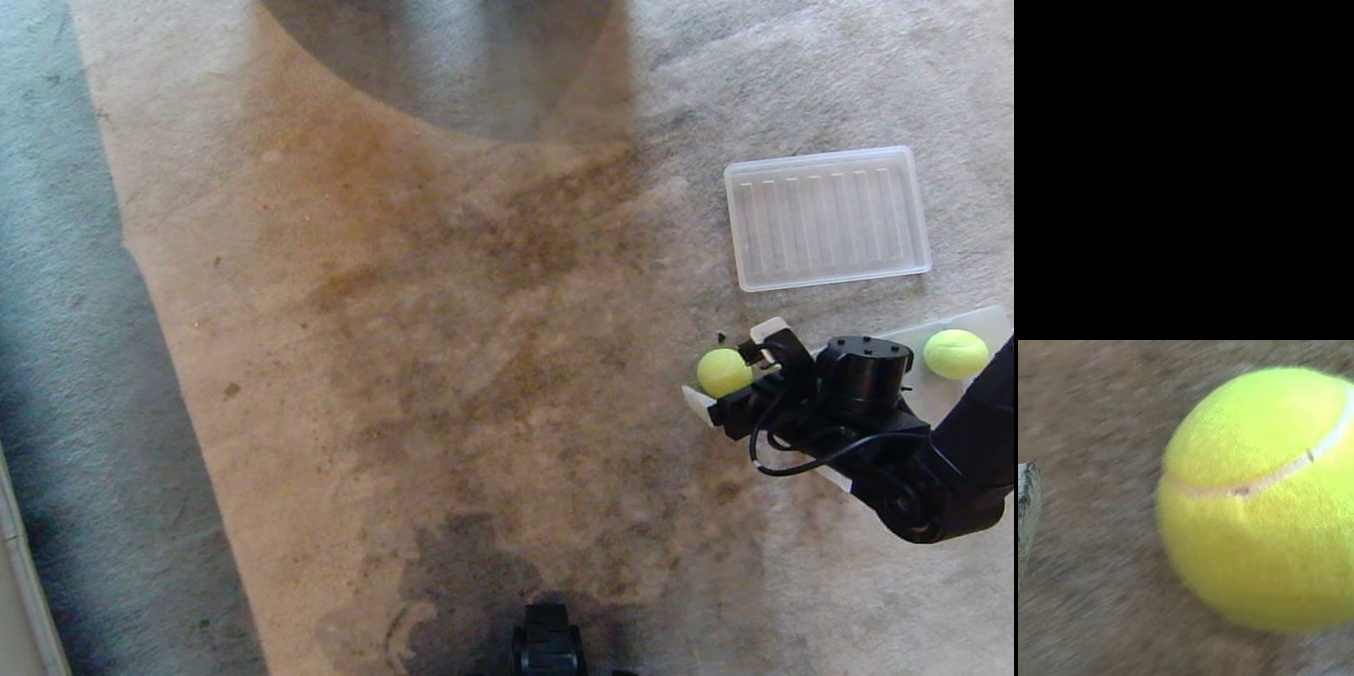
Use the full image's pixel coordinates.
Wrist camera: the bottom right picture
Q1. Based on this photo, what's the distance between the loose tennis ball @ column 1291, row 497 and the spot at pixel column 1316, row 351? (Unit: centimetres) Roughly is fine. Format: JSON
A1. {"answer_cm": 7}

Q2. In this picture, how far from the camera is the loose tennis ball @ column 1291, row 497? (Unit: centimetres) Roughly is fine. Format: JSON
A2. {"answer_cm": 11}

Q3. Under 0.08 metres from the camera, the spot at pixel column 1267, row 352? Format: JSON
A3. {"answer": false}

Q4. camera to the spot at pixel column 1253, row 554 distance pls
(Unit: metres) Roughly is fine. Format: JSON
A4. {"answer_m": 0.12}

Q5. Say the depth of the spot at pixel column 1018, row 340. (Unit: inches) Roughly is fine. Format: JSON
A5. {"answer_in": 7}

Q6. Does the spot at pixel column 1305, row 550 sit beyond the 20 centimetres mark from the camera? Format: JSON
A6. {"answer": false}

